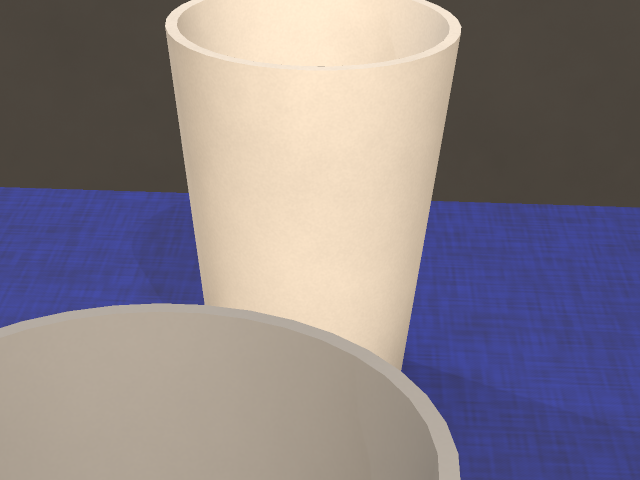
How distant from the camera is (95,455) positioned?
238 mm

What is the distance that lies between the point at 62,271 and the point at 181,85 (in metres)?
0.138

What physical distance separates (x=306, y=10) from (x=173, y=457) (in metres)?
0.179

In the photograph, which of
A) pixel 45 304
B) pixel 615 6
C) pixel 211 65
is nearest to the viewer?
pixel 211 65

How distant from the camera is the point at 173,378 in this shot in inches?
9.29

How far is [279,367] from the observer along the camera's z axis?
0.231 meters

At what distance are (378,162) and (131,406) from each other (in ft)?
0.388

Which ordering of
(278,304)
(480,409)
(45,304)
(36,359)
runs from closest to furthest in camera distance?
1. (36,359)
2. (278,304)
3. (480,409)
4. (45,304)

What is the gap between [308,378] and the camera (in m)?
0.228

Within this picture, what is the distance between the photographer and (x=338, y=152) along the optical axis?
328mm

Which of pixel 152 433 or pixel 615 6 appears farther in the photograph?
pixel 615 6

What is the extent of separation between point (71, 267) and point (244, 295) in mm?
124

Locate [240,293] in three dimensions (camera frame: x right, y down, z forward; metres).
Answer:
(-0.021, 0.014, 0.357)

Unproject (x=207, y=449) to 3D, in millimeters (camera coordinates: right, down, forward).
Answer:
(-20, 37, 240)

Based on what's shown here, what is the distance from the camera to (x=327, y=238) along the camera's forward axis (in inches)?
13.42

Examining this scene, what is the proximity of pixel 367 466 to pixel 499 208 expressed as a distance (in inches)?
11.83

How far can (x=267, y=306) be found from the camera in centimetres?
35.4

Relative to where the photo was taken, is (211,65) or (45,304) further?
(45,304)

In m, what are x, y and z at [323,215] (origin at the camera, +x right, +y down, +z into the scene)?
(0.001, -0.006, 0.337)

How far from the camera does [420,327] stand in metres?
0.428

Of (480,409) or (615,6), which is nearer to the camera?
(480,409)

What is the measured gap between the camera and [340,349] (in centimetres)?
22.2

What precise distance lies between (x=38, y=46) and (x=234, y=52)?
1.363ft
